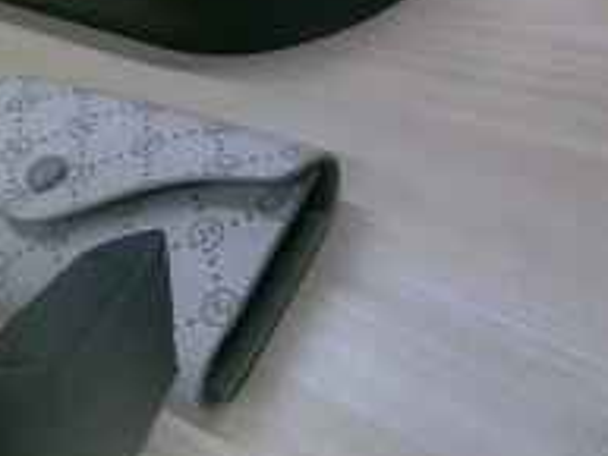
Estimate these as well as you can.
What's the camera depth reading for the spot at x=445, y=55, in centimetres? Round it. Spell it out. Nineteen centimetres.
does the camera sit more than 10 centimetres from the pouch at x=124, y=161 Yes.
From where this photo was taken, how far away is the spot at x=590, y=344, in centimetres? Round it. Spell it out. Fourteen centimetres.
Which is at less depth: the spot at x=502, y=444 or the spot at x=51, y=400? The spot at x=51, y=400.
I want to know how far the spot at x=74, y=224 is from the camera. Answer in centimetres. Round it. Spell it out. Seventeen centimetres.
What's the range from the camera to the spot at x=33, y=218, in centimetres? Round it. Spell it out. Seventeen centimetres.
